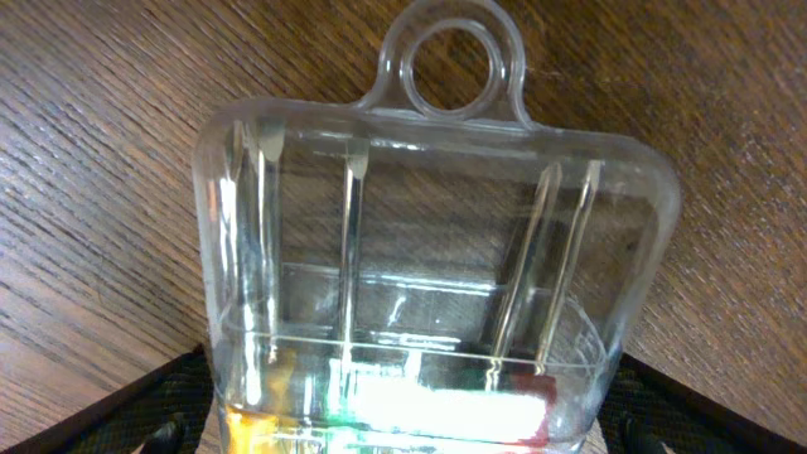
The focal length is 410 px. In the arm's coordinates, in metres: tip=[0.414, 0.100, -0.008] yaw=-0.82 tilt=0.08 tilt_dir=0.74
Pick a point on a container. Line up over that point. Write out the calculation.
Container: pixel (435, 240)
Spot straight below the gripper: (400, 373)
Error right in the image ~ 0.007 m
Error up in the image ~ 0.035 m
Image right, in the arm's axes = (cos(yaw), sin(yaw)) = (cos(-0.82), sin(-0.82)) = (0.682, -0.731)
Image up, in the arm's axes = (-sin(yaw), cos(yaw)) = (0.731, 0.682)
Move = error right * image right + error up * image up = 0.007 * (0.682, -0.731) + 0.035 * (0.731, 0.682) = (0.030, 0.019) m
Goal = tip + move = (0.414, 0.100) + (0.030, 0.019) = (0.444, 0.119) m
Distance to move = sqrt(0.030**2 + 0.019**2) = 0.036 m
Lined up before the move (within 0.02 m)? 0.036 >= 0.02, so no
